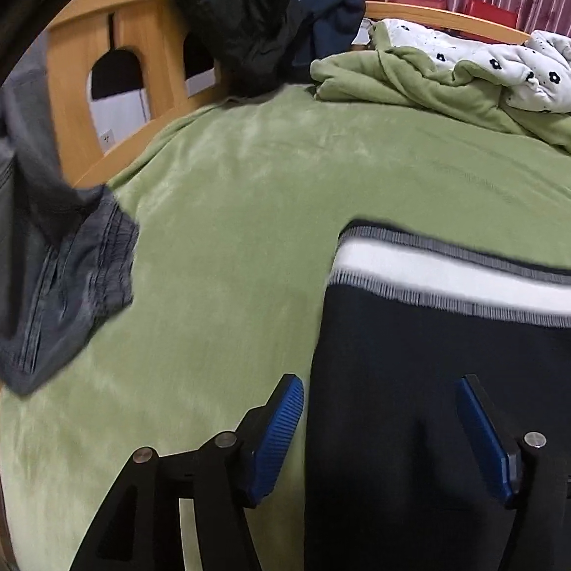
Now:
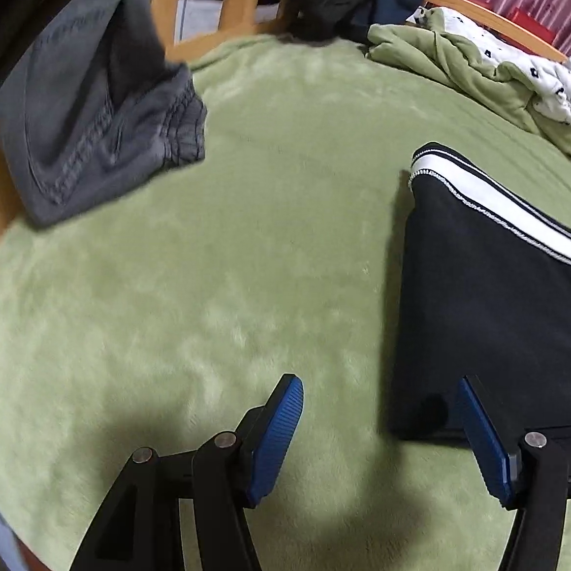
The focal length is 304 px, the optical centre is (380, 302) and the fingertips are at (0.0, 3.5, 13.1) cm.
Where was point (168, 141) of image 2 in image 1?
[95, 292]
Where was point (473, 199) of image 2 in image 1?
[413, 289]
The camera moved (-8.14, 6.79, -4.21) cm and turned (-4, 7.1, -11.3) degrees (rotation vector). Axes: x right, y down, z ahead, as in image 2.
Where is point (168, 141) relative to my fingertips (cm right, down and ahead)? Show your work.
Same point in image 1: (95, 292)
Lens distortion: too large to triangulate
Depth by eye ≈ 18.6 cm
Right of the camera ≈ -18.2 cm
Down from the camera ≈ -13.9 cm
From the fingertips = (right, down, depth) - fingertips = (-18.2, -13.9, 18.6) - (0.0, 3.5, 13.1) = (-18.2, -17.4, 5.5) cm
Between the fingers? no
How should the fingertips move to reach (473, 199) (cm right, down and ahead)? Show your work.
Same point in image 1: (413, 289)
Lens distortion: too large to triangulate
Depth by eye ≈ 24.2 cm
Right of the camera ≈ 8.0 cm
Down from the camera ≈ -8.9 cm
From the fingertips = (right, down, depth) - fingertips = (8.0, -8.9, 24.2) - (0.0, 3.5, 13.1) = (8.0, -12.4, 11.1) cm
Between the fingers? no
